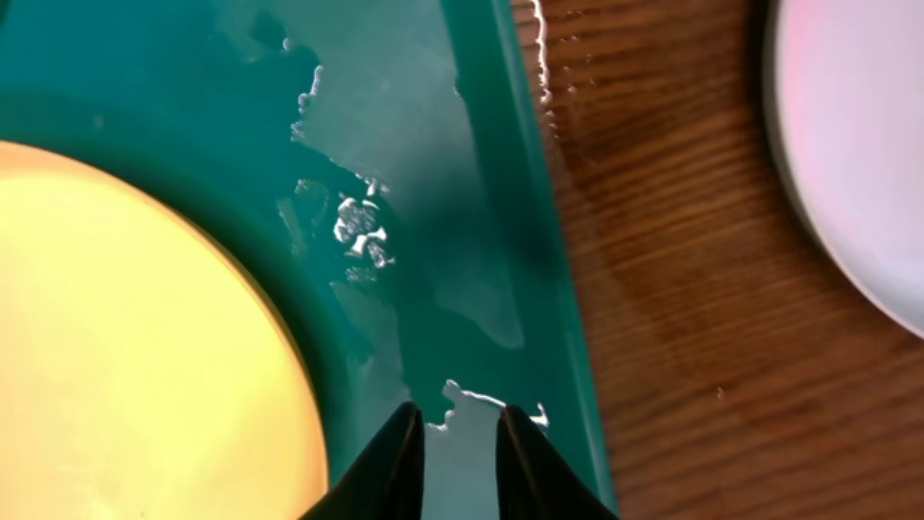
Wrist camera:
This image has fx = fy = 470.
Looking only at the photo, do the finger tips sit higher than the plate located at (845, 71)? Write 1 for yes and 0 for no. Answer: 0.
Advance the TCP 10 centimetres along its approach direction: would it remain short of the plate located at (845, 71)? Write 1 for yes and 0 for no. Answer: 0
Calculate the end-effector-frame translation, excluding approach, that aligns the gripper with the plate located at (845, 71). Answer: Right 11.0 centimetres, then up 6.5 centimetres.
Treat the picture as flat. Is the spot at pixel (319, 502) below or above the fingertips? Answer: Below.
